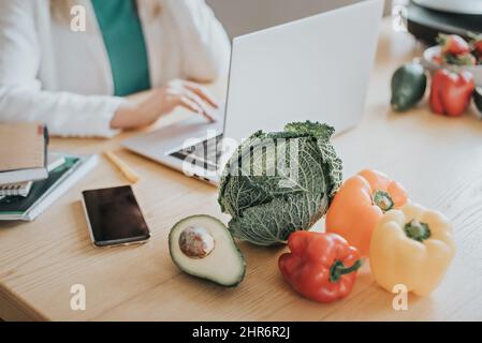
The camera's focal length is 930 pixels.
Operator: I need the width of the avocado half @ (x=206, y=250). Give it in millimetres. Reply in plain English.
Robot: 68 millimeters wide.
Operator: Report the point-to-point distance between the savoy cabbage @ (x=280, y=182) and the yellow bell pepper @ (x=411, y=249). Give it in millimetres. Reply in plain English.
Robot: They're about 160 millimeters apart.
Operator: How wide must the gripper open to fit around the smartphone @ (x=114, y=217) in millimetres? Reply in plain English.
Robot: About 80 millimeters.
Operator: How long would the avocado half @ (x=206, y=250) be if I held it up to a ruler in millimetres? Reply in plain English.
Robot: 97 millimeters end to end.
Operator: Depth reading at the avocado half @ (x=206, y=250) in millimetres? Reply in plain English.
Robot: Roughly 1043 millimeters.
